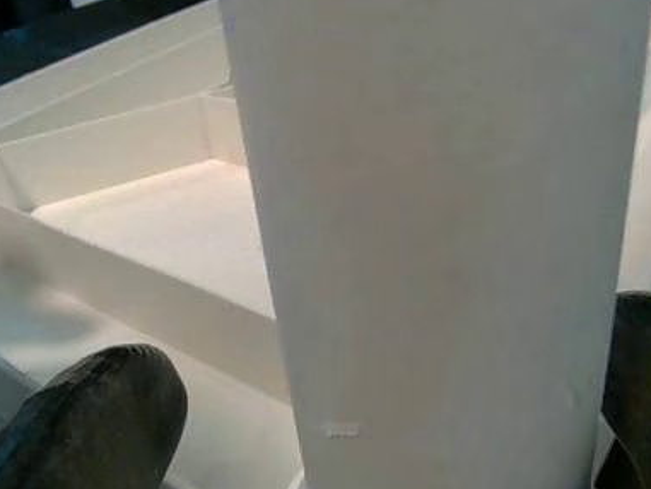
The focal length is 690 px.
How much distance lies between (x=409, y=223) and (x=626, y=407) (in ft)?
0.15

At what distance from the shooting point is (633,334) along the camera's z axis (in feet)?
0.28

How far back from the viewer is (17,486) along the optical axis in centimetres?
6.2

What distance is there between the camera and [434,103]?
55 mm

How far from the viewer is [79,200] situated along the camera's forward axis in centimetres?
27.6

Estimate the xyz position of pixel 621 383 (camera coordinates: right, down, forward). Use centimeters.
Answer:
(3.7, 1.7, 8.5)

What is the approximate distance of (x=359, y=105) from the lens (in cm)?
5.6

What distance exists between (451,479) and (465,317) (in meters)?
0.02

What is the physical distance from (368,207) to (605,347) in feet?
0.12

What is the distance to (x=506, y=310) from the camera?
0.204ft

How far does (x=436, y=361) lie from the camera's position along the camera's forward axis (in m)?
0.06

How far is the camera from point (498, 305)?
6.2 centimetres

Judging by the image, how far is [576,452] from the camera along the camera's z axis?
77 millimetres

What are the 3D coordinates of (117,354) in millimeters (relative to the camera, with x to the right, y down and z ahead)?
(-28, 15, 92)

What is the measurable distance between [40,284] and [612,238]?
20.0 centimetres

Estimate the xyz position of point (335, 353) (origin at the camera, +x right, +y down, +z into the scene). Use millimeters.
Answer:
(1, 11, 67)

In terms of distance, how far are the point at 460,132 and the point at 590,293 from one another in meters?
0.02

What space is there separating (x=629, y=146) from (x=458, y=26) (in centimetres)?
2.2
